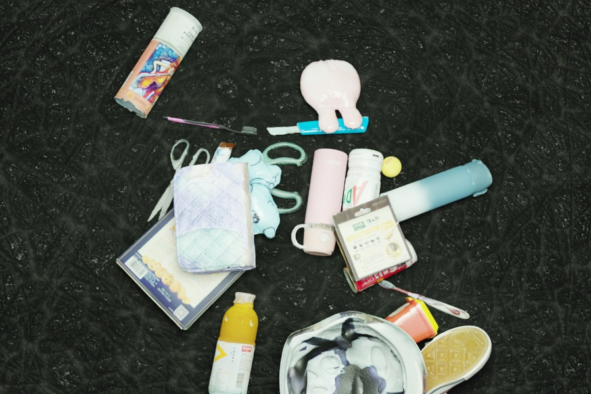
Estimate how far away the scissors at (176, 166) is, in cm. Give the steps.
Edge pixels: (206, 149), (146, 221)
True span across the view ≈ 17.9 cm
Apparent span = sqrt((206 - 146)^2 + (221 - 149)^2) = 94 px
Focal length ≈ 600 px
Distance = focal length * true span / apparent span = 600 * 17.9 / 94 = 114.3 cm
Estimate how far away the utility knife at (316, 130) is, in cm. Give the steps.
Edge pixels: (268, 131), (368, 124)
True span across the view ≈ 20.1 cm
Apparent span = sqrt((368 - 268)^2 + (131 - 124)^2) = 100 px
Distance = focal length * true span / apparent span = 600 * 20.1 / 100 = 120.6 cm
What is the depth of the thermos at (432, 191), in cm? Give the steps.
Edge pixels: (392, 208), (490, 172)
True span across the view ≈ 20.4 cm
Apparent span = sqrt((490 - 392)^2 + (208 - 172)^2) = 104 px
Distance = focal length * true span / apparent span = 600 * 20.4 / 104 = 117.7 cm
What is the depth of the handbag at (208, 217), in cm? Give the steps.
Edge pixels: (213, 163), (213, 272)
True span across the view ≈ 19.4 cm
Apparent span = 272 - 163 = 109 px
Distance = focal length * true span / apparent span = 600 * 19.4 / 109 = 106.8 cm
